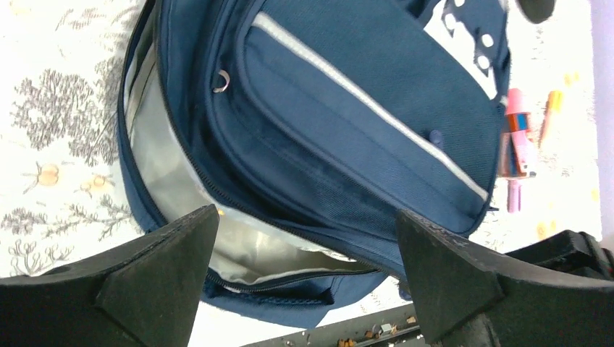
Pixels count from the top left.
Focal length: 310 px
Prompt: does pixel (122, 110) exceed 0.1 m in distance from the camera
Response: yep

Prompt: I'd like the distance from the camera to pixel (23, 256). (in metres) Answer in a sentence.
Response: Seen from the camera, pixel (23, 256) lies at a depth of 0.21 m.

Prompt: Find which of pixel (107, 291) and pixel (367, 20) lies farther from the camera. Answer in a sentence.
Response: Between pixel (367, 20) and pixel (107, 291), the one that lies farther from the camera is pixel (367, 20).

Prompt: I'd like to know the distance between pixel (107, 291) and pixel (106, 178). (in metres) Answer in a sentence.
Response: The 3D distance between pixel (107, 291) and pixel (106, 178) comes to 0.20 m.

